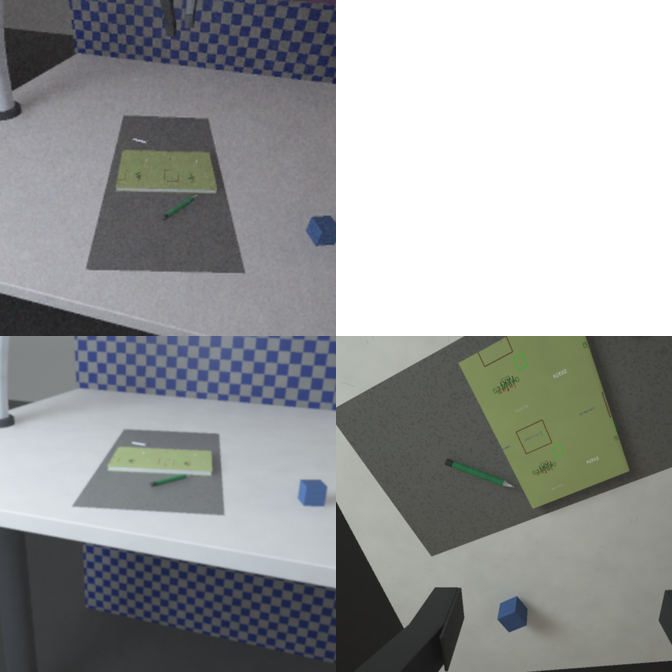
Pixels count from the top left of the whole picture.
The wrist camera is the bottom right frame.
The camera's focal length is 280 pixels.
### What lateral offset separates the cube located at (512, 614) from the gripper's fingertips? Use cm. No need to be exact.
4 cm to the left.

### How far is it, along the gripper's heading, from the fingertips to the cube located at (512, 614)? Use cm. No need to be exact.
Approximately 27 cm.

